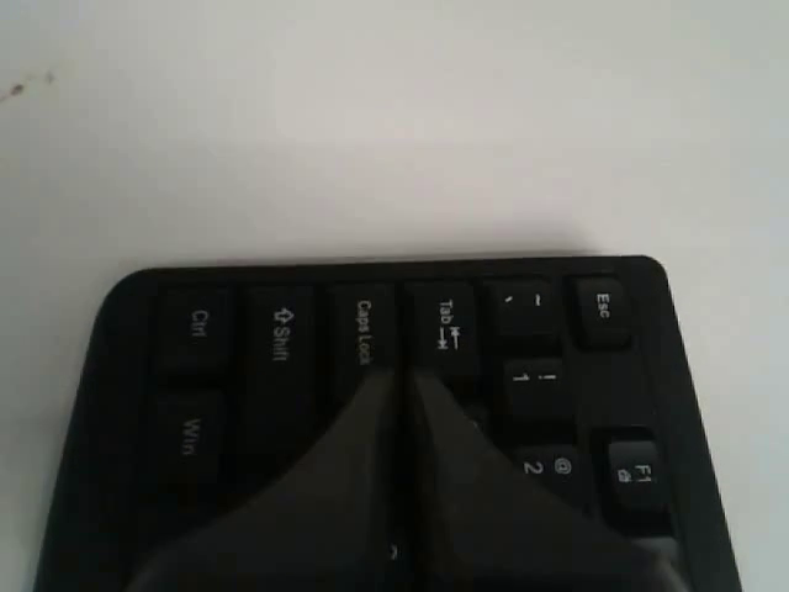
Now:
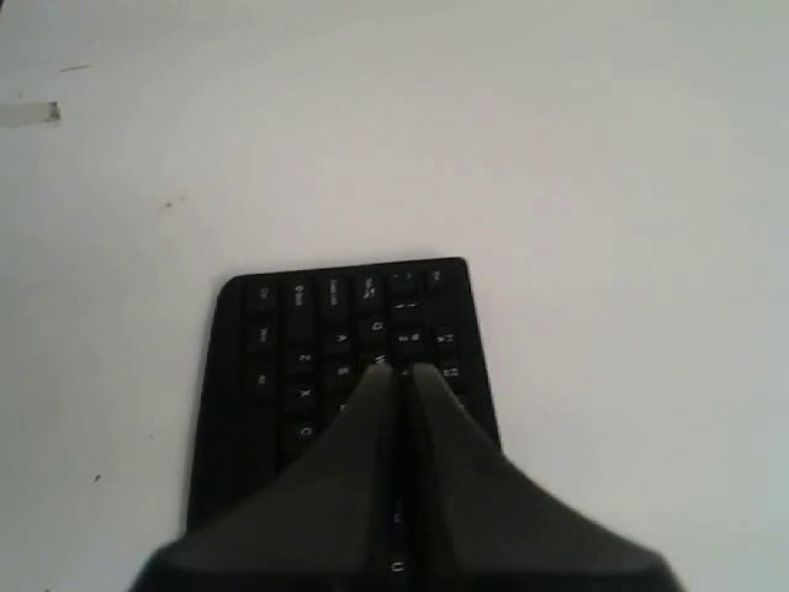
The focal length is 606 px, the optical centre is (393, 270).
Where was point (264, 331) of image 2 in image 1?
[193, 425]
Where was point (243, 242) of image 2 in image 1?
[170, 182]
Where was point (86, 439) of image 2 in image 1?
out of view
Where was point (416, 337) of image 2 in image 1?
[563, 466]
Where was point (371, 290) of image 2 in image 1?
[452, 332]
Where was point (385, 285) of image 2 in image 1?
[484, 321]
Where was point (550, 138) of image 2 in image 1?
out of view
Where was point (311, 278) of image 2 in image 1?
[315, 296]
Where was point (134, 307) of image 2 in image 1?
out of view
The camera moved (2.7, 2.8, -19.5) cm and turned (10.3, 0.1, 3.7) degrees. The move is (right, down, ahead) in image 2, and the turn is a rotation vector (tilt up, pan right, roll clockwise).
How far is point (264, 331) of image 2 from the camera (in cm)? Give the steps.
Same point in image 1: (193, 425)
Lens distortion: small
Without the rotation = (193, 425) rotated by (-10.3, -0.1, -3.7) degrees = (193, 562)
Parallax in y = 562 − 331 = 231 px
Pixels from centre = 562 − 270 = 292 px
Depth = (focal length × move down − pixels from centre × move ahead) ÷ parallax = (606 × 2.8 − 292 × (-19.5)) ÷ 231 = (1696.8 − (-5694)) ÷ 231 = 7390.8 ÷ 231 = 32.0 cm
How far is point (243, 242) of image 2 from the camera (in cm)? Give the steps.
Same point in image 1: (170, 182)
Lens distortion: small
Without the rotation = (170, 182) rotated by (-10.3, -0.1, -3.7) degrees = (169, 306)
Parallax in x = 169 − 243 = -74 px
Pixels from centre = 169 − 393 = -224 px
Depth = (focal length × move right − pixels from centre × move ahead) ÷ parallax = (606 × 2.7 − (-224) × (-19.5)) ÷ (-74) = (1636.2 − 4368) ÷ (-74) = -2731.8 ÷ (-74) = 36.9 cm
